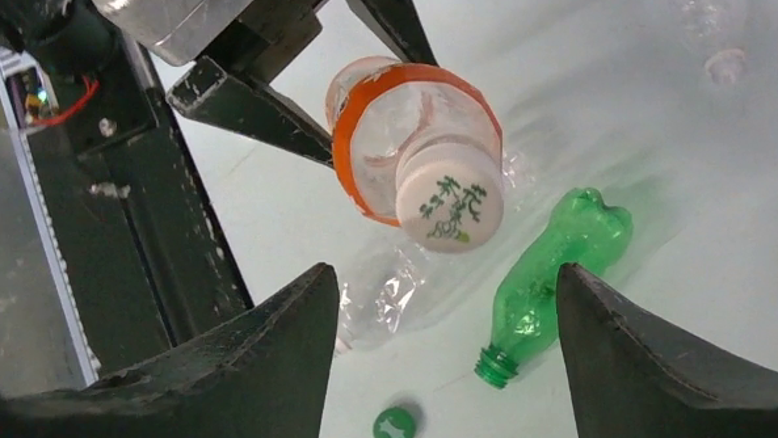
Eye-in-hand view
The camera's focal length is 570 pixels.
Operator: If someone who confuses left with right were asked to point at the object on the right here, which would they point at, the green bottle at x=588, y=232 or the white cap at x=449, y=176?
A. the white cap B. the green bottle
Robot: A.
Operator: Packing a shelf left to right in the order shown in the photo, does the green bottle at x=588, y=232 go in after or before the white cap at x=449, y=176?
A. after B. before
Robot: A.
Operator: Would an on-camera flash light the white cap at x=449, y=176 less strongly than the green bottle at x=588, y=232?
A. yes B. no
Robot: B.
